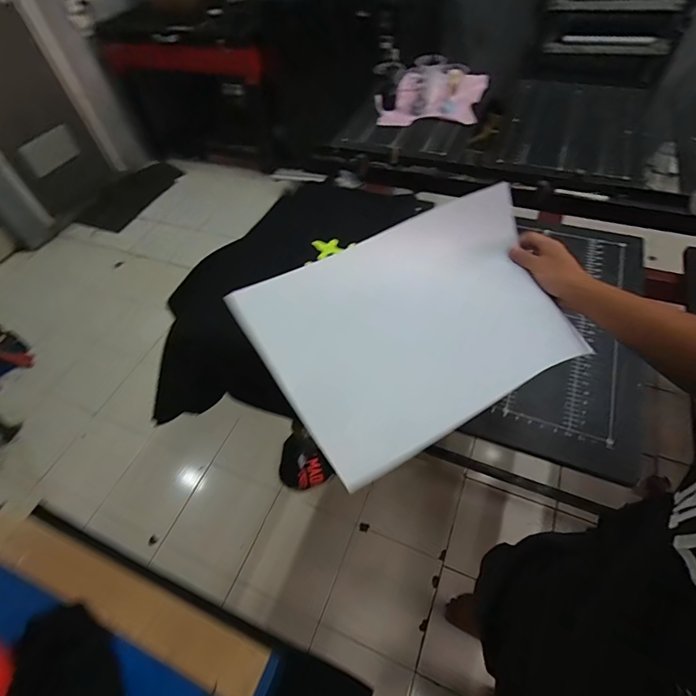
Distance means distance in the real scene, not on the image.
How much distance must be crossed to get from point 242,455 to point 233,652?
4.110ft

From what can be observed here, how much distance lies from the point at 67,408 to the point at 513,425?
6.763ft

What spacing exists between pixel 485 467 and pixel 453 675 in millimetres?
624

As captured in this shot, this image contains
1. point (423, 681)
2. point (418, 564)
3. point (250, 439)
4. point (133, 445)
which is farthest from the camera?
point (133, 445)

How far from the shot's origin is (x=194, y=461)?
1.878m

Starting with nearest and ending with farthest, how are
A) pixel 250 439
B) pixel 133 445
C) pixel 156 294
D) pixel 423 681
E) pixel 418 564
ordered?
pixel 423 681
pixel 418 564
pixel 250 439
pixel 133 445
pixel 156 294

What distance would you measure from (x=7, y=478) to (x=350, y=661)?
1578mm

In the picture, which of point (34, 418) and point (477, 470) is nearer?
point (477, 470)

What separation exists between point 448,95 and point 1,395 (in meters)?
2.353

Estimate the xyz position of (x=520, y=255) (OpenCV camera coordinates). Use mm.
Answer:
(261, -140, 612)

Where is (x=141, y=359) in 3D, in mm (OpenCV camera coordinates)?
(-1064, 61, 2094)

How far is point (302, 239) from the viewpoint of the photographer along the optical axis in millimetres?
1165

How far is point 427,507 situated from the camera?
1459 mm

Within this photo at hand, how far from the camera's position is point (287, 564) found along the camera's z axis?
4.638 feet

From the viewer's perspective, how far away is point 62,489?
172.0cm

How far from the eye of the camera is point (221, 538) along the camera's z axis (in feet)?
4.782

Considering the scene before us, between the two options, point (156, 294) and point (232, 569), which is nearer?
point (232, 569)

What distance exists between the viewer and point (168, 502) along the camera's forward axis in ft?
5.761

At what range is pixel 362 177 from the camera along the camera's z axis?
1226mm

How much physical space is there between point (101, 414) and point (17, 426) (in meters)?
0.357

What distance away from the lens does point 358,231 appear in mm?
1151

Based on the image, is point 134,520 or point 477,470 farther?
point 134,520

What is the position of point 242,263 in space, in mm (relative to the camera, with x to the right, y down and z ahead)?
(-306, -246, 1180)
